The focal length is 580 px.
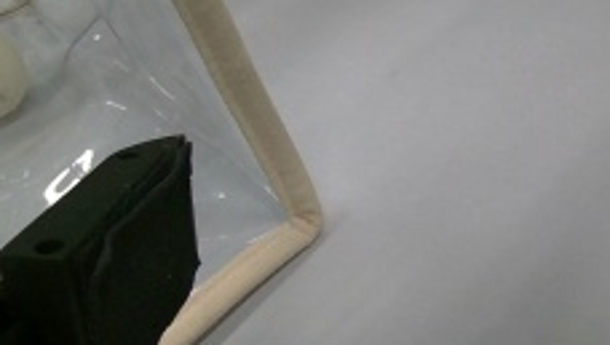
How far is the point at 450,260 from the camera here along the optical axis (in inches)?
6.40

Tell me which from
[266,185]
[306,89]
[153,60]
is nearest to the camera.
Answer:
[266,185]

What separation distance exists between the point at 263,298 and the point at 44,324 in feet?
0.323

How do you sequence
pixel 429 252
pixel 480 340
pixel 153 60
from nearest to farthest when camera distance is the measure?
pixel 480 340, pixel 429 252, pixel 153 60

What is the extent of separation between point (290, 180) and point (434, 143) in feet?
0.183

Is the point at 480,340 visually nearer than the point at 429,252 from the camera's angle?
Yes

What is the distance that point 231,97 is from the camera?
0.152 meters

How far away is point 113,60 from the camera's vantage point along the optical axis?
0.893ft

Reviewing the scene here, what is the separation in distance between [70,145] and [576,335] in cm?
19.1

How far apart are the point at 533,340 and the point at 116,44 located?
0.227 m

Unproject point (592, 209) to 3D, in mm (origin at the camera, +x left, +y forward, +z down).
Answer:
(-85, 163, 11)

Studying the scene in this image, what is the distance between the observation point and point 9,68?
0.253 m

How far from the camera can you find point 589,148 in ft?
0.589

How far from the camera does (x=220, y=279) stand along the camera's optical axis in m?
0.167

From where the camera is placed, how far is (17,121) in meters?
0.253

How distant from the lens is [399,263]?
16.6 centimetres

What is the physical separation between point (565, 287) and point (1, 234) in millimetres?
181

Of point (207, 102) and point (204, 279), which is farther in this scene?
point (207, 102)

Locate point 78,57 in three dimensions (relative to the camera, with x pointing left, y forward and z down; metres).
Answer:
(0.103, 0.280, -0.053)

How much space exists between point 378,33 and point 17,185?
0.498 ft

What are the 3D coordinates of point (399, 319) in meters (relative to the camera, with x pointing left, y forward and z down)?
(-0.026, 0.154, 0.039)

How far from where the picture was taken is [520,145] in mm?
187

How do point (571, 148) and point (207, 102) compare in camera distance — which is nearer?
point (571, 148)
